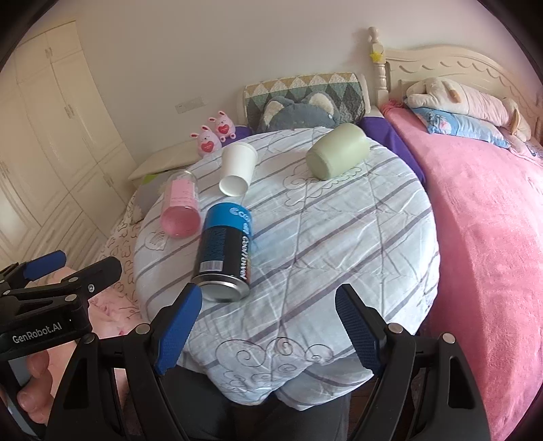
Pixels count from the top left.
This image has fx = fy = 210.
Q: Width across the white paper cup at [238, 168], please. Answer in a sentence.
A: A gripper closing on the white paper cup at [238, 168] needs an opening of about 60 millimetres.
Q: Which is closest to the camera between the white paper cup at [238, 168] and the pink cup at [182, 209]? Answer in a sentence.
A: Looking at the white paper cup at [238, 168] and the pink cup at [182, 209], what sits nearer the lens is the pink cup.
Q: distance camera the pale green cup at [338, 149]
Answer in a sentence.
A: The camera is separated from the pale green cup at [338, 149] by 306 millimetres.
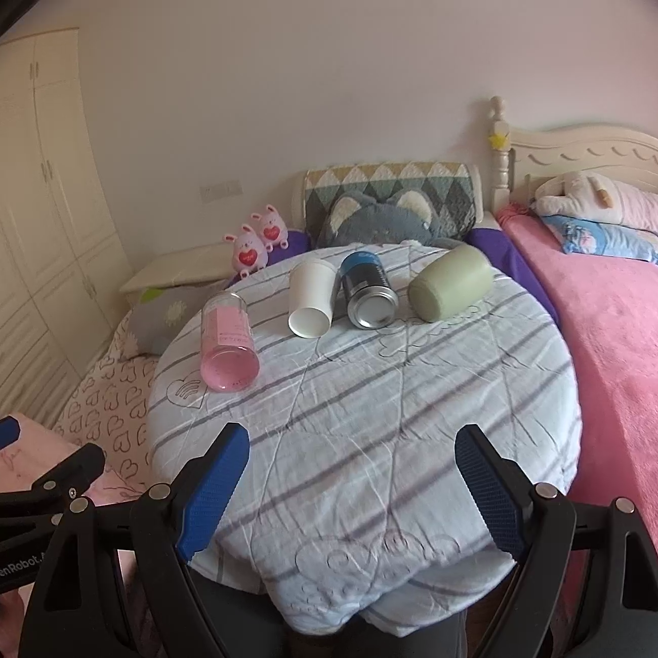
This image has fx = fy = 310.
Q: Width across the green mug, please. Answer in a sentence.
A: A gripper closing on the green mug needs an opening of about 72 millimetres.
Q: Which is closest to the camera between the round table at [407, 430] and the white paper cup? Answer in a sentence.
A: Looking at the round table and the white paper cup, what sits nearer the lens is the round table.
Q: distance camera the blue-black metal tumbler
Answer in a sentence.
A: The camera is separated from the blue-black metal tumbler by 361 millimetres.
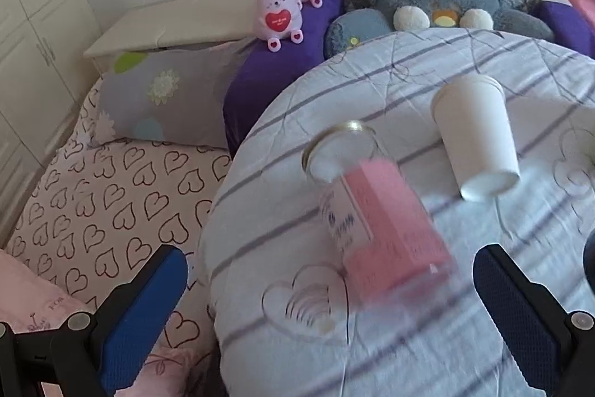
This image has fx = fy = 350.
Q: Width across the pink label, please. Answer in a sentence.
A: A gripper closing on the pink label needs an opening of about 62 millimetres.
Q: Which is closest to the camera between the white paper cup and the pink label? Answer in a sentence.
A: Looking at the white paper cup and the pink label, what sits nearer the lens is the pink label.
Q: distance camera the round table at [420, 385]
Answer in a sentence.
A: The camera is separated from the round table by 182 millimetres.
